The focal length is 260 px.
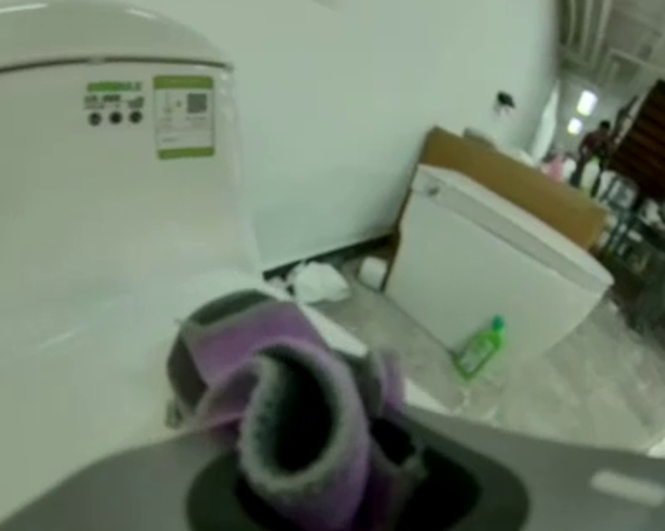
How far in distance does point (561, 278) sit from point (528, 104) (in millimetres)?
2804

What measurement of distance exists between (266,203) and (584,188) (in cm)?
126.5

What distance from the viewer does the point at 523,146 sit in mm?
2907

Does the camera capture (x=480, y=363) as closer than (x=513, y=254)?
No

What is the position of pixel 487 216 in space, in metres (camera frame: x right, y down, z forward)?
(0.415, -0.137, 0.635)

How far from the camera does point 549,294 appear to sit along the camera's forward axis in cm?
55.3

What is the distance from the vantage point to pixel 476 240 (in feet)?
2.207

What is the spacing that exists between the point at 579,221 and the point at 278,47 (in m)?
1.099

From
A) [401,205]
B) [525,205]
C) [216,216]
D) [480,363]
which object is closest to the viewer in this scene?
[216,216]

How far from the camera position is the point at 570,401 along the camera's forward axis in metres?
0.699

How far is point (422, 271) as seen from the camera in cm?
83.3

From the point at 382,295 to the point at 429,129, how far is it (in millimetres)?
764

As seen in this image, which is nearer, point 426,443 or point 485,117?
point 426,443

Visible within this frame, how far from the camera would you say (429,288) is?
0.827 metres

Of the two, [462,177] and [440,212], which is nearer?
[440,212]

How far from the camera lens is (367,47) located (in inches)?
23.45

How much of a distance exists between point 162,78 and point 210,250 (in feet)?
0.528

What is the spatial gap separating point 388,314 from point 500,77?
1.678 meters

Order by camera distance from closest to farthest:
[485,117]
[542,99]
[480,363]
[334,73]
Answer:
[334,73], [480,363], [485,117], [542,99]

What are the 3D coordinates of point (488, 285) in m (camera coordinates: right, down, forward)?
(0.446, 0.055, 0.674)

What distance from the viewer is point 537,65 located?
1.689 meters

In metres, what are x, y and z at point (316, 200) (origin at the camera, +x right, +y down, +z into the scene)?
(-0.050, -0.205, 0.809)

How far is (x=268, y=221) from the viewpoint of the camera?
71.7 cm
